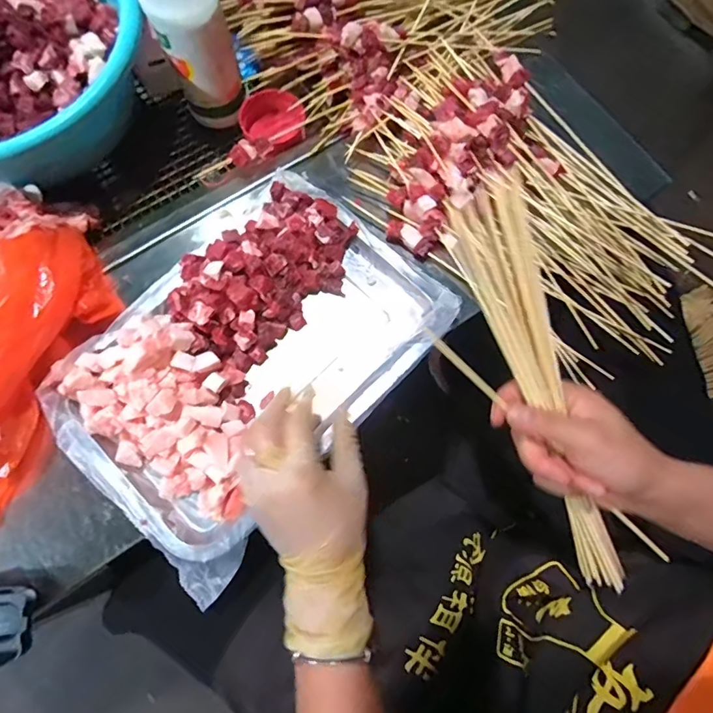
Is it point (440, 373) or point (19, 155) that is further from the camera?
point (440, 373)

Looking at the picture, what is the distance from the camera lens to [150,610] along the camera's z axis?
0.408 m

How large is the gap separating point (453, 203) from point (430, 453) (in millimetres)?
596

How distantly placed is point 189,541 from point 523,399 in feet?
0.893

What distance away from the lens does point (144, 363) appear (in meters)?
0.364

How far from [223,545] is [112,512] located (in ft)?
0.328

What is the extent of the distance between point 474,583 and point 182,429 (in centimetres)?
30.6

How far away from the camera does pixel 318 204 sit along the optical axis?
1.416ft

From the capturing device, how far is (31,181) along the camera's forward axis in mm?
439

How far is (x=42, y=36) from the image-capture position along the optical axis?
1.364 ft

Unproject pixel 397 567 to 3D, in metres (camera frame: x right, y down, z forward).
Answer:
(0.043, 0.220, 0.492)

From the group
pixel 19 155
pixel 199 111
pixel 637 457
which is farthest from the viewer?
pixel 199 111

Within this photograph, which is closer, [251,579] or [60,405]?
[60,405]

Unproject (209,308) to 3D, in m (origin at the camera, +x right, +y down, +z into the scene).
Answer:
(-0.121, -0.039, 0.387)

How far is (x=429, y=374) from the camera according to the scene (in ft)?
2.924

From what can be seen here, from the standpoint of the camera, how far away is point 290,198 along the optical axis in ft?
1.424

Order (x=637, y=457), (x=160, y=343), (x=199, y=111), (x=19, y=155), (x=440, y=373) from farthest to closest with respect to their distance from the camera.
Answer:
(x=440, y=373) → (x=199, y=111) → (x=19, y=155) → (x=160, y=343) → (x=637, y=457)

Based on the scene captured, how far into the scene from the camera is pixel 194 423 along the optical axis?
38.0cm

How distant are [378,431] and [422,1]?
26.75 inches

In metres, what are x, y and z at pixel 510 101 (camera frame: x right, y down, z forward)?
(0.148, -0.244, 0.451)

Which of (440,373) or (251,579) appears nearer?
(251,579)

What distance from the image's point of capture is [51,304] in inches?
14.86

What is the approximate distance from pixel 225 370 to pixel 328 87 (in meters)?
0.299
